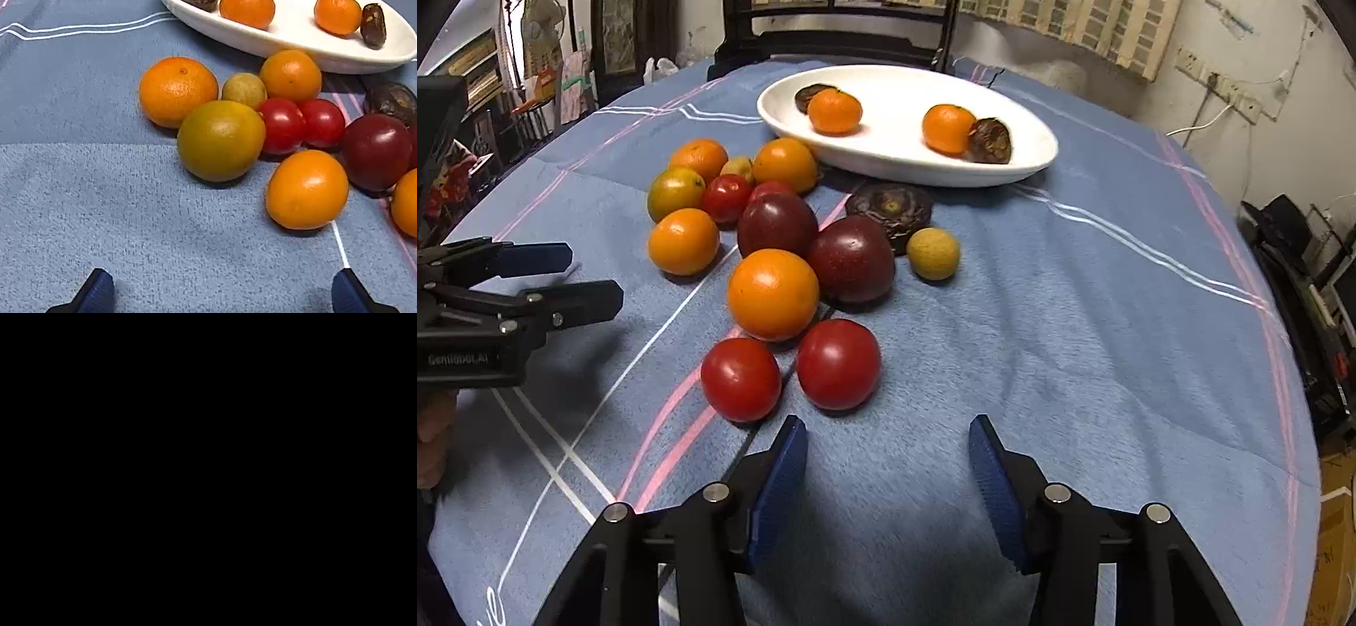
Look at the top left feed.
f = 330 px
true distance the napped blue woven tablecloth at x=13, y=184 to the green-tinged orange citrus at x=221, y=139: 4 inches
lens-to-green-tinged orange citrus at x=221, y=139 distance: 5 inches
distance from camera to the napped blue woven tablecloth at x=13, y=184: 6 inches
